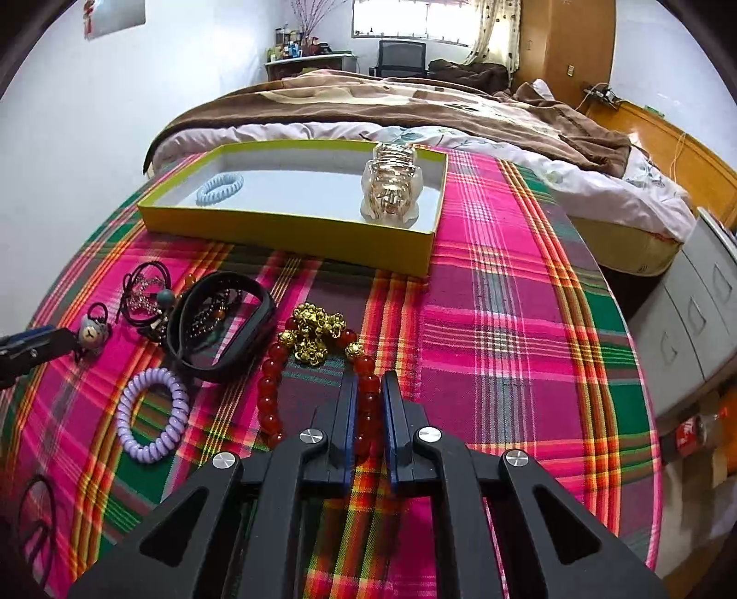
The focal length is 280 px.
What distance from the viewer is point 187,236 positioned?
207mm

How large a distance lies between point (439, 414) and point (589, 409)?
9.2 cm

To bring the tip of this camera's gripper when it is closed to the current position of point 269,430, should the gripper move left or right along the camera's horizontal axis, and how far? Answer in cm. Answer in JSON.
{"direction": "left", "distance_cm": 4.3}

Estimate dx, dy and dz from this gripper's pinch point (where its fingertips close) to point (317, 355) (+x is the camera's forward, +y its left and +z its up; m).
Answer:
(0.008, 0.025, 0.014)

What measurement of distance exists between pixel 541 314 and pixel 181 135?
0.904m

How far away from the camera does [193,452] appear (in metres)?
0.104

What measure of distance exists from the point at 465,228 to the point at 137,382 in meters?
0.253

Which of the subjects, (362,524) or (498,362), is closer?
(362,524)

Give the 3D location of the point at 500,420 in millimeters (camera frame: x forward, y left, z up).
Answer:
(117, -64, -53)

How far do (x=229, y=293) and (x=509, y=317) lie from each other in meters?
0.172

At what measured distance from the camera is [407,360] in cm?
13.9

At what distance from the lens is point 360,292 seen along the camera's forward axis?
0.167 metres

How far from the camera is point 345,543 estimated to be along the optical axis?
84 mm

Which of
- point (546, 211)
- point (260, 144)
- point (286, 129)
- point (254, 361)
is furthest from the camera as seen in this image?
point (286, 129)

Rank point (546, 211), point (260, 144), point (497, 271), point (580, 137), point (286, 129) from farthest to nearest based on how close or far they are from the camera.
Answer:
point (580, 137), point (286, 129), point (260, 144), point (546, 211), point (497, 271)

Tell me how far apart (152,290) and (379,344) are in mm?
164

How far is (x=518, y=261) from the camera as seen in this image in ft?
0.621

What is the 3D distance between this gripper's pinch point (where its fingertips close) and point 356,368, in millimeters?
11

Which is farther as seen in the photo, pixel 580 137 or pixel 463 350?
pixel 580 137

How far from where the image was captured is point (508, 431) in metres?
0.113

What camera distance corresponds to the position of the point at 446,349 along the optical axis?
14.3cm

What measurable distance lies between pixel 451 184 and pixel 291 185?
16.1 cm

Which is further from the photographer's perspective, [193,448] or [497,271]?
[497,271]

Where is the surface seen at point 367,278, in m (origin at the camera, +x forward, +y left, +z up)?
(0.175, -0.001, 0.019)

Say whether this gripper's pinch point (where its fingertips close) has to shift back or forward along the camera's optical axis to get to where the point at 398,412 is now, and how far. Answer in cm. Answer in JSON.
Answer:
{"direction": "back", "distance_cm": 4.3}

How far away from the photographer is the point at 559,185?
512mm

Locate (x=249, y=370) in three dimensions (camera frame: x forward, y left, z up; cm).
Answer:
(13.3, 6.0, -3.1)
